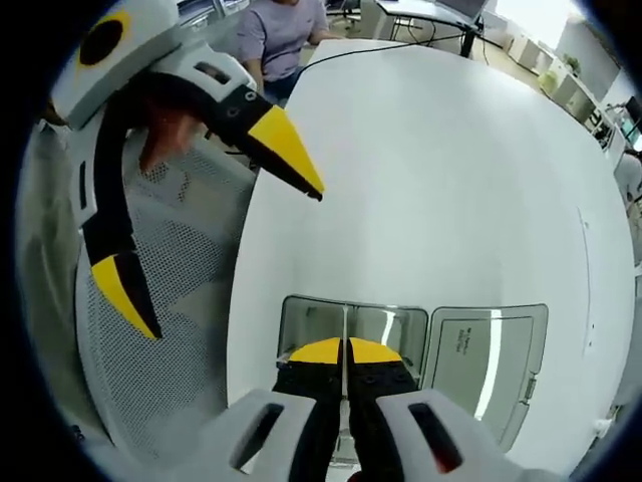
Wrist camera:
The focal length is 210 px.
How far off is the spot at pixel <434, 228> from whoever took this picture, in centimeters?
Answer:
21.4 cm.
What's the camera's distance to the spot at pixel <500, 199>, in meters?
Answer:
0.216 m.
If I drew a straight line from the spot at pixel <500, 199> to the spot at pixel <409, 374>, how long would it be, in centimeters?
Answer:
26.5 cm.
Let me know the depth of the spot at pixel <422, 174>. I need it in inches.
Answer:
9.2 in.
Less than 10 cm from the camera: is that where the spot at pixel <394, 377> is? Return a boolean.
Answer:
True
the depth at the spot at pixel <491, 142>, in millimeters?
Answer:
243 mm.
